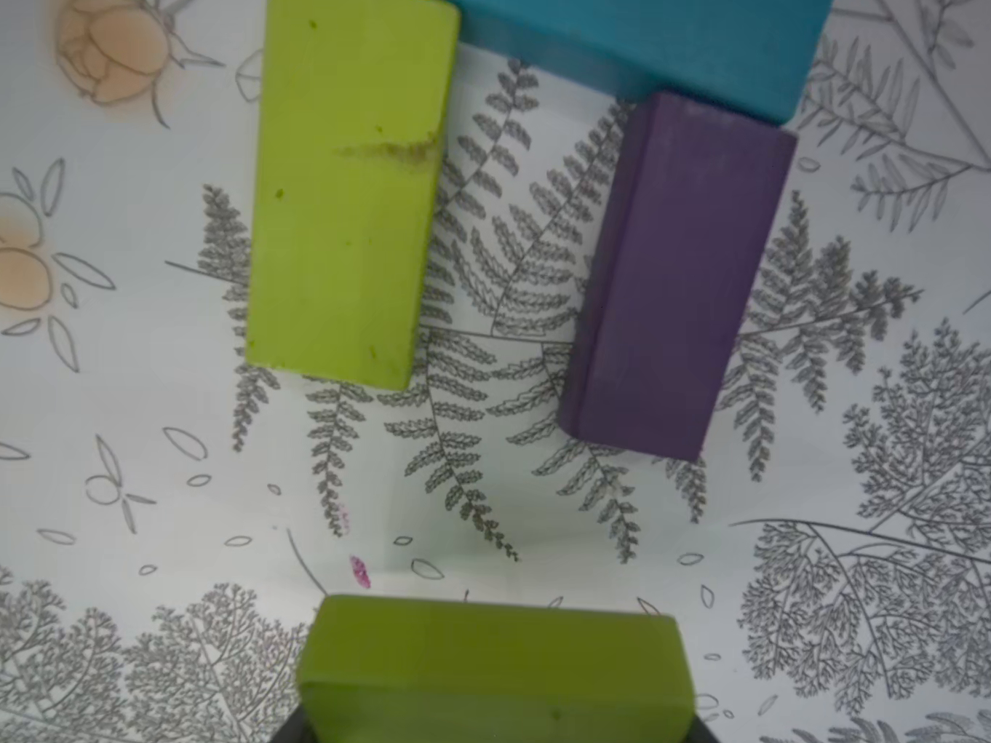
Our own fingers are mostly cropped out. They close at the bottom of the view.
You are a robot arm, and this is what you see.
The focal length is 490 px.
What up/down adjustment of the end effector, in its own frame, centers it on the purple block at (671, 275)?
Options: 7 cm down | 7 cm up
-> 7 cm up
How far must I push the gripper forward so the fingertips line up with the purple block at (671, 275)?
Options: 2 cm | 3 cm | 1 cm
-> 3 cm
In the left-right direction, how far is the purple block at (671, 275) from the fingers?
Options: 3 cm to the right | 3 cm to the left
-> 3 cm to the right
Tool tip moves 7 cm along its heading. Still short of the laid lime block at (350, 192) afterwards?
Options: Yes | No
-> No
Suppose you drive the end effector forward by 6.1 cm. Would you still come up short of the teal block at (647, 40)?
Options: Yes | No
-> No
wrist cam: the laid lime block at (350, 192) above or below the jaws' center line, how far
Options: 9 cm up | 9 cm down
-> 9 cm up
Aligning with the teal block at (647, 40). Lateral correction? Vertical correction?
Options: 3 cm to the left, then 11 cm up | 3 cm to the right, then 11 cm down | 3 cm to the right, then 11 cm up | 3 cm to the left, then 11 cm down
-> 3 cm to the right, then 11 cm up
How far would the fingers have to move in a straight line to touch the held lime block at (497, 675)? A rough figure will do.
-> 3 cm
